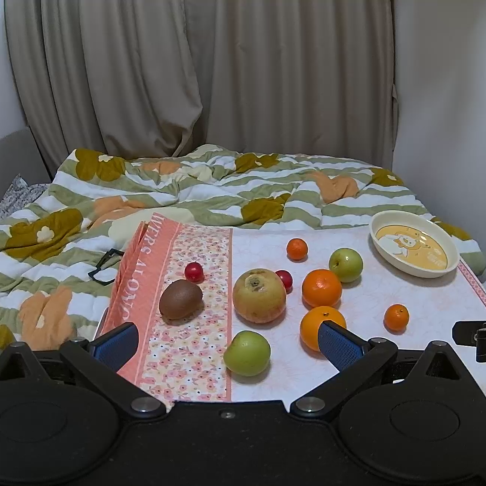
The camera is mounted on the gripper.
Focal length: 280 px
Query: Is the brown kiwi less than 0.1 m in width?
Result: yep
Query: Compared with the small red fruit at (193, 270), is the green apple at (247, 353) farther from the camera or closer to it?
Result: closer
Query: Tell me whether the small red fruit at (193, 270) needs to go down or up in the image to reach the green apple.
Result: down
